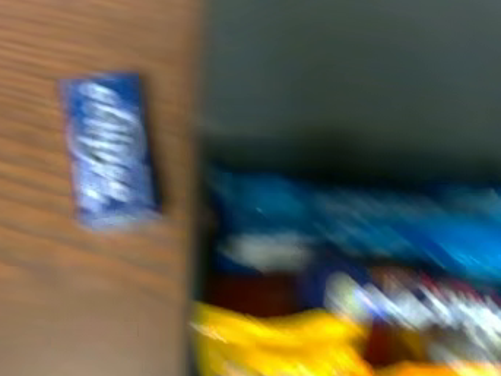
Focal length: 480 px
For the quickest grab of the small blue packet at (107, 138), should the gripper parked at the left or right edge of the picture be used?
A. right B. left
Answer:
B
If the camera wanted to lean toward the small blue packet at (107, 138), which way would it lean, left or right?
A. right B. left
Answer:
B
